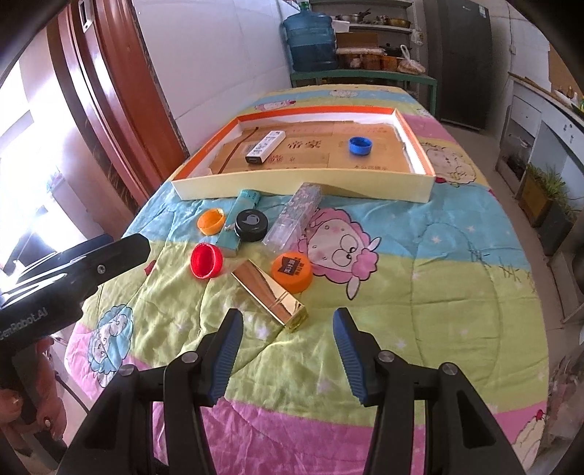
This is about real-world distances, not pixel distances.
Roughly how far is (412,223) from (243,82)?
684mm

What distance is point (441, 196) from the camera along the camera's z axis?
0.197 meters

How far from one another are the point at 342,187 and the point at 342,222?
0.039 m

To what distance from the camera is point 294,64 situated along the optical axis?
92.0 cm

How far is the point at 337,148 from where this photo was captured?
272 mm

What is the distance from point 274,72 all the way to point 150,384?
1.101 metres

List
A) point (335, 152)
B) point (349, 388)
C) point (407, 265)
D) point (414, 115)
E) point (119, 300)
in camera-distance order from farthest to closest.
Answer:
point (414, 115)
point (335, 152)
point (119, 300)
point (407, 265)
point (349, 388)

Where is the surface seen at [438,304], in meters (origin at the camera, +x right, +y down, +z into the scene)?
(0.107, 0.036, 0.133)

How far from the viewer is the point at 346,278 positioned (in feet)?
0.529

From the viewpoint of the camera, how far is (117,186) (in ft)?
1.358

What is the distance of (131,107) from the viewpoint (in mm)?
242

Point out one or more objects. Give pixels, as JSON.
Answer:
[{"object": "clear bottle", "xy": [293, 218]}]

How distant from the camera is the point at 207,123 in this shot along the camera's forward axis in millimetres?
434

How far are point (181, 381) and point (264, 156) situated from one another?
0.277m

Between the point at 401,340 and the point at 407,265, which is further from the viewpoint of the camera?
the point at 407,265

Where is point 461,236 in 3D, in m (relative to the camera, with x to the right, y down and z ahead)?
(0.160, -0.018, 0.163)

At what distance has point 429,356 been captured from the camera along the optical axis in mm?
114

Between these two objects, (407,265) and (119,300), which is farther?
(119,300)
